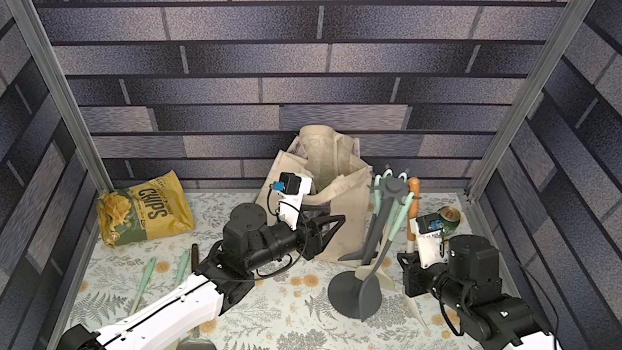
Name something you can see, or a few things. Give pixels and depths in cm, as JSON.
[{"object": "yellow green chips bag", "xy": [160, 206], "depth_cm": 109.7}]
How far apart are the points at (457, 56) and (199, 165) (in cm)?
76.2
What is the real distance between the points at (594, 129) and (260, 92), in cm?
75.3
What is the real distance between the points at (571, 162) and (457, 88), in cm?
32.3
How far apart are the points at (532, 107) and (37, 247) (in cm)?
128.9
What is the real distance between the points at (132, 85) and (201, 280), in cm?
65.9
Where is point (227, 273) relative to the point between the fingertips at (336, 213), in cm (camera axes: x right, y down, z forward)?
-19.2, 9.8, -10.9
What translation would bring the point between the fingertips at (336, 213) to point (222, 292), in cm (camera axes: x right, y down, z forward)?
-19.6, 12.2, -14.2
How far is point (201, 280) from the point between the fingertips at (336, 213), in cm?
28.5
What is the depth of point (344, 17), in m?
0.873
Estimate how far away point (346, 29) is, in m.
0.897
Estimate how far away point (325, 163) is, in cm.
111.6
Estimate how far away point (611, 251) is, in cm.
76.0
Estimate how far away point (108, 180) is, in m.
1.238
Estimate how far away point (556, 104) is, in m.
0.914
